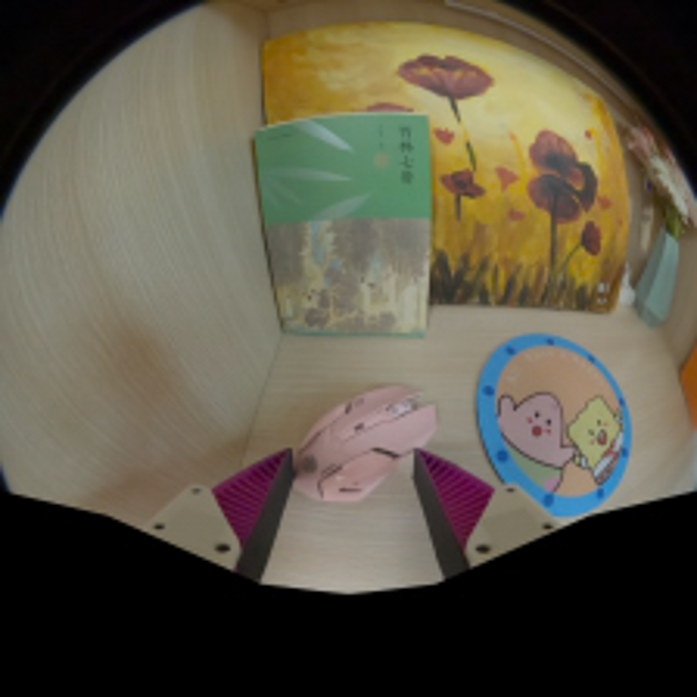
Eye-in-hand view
> Of the spot at pixel (x=353, y=300) and the spot at pixel (x=216, y=477), which sits deeper in the scene?
The more distant is the spot at pixel (x=353, y=300).
> Next: the spot at pixel (x=325, y=539) or the spot at pixel (x=287, y=287), which is closer to the camera?
Closer: the spot at pixel (x=325, y=539)
> The spot at pixel (x=424, y=533) — depth?
About 15.8 cm.
> Measure the spot at pixel (x=424, y=533) to the spot at pixel (x=325, y=539), straight line.
roughly 7.4 cm
> Is the spot at pixel (x=144, y=203) set back farther from the camera than the spot at pixel (x=182, y=337)?
No.
